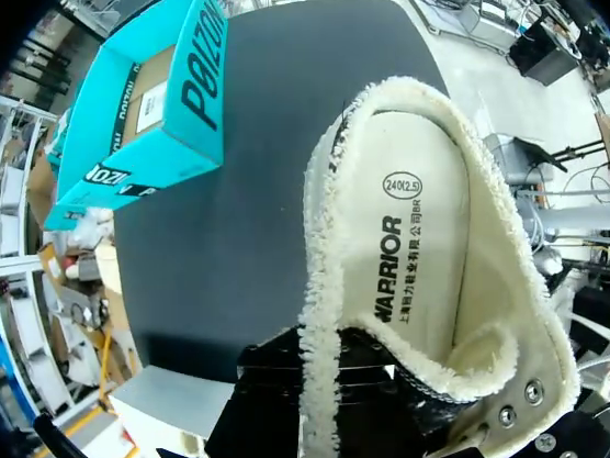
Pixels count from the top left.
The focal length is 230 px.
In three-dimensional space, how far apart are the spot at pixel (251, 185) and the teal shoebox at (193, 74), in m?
0.194 m.
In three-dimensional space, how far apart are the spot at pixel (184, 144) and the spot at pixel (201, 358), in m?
0.341 m.
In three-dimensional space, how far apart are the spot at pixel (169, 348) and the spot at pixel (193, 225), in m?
0.239 m.
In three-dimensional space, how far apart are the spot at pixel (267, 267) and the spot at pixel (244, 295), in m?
0.058 m.
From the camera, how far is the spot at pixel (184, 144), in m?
0.242 m.
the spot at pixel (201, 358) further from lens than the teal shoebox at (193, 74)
Yes.
